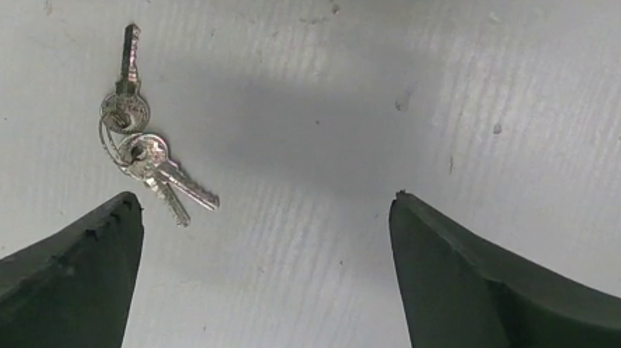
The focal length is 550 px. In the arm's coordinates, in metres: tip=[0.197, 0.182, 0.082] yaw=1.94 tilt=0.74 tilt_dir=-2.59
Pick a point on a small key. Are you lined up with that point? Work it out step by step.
Small key: at (125, 109)
Where the gripper would land, going straight down: (296, 161)
Error right in the image ≈ -0.069 m
Error up in the image ≈ 0.020 m
Image right, in the arm's axes = (cos(yaw), sin(yaw)) = (cos(1.94), sin(1.94)) = (-0.361, 0.933)
Image up, in the arm's axes = (-sin(yaw), cos(yaw)) = (-0.933, -0.361)
Move = error right × image right + error up × image up = -0.069 × (-0.361, 0.933) + 0.020 × (-0.933, -0.361) = (0.006, -0.072) m
New position = tip + move = (0.197, 0.182) + (0.006, -0.072) = (0.203, 0.110) m
Distance to move = √(0.006² + (-0.072)²) = 0.072 m
Lined up (within 0.02 m)? 0.072 ≥ 0.02, so no
